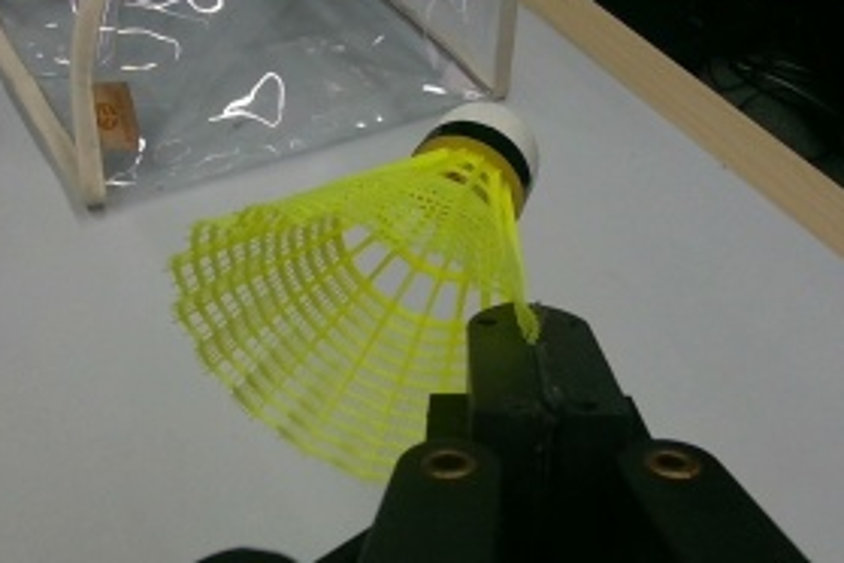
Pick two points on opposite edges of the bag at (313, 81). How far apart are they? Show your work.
Physical span ≈ 27.5 cm
Endpoints: (4, 81), (506, 81)
Span in the image = 506 − 4 = 502 px
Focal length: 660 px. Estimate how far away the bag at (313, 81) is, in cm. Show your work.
Depth = focal length × physical span ÷ span in the image = 660 × 27.5 ÷ 502 = 36.2 cm
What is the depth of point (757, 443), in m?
0.287
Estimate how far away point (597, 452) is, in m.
0.079
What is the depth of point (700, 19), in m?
1.608
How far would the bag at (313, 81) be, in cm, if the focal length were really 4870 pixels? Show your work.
Depth = focal length × physical span ÷ span in the image = 4870 × 27.5 ÷ 502 = 266.8 cm
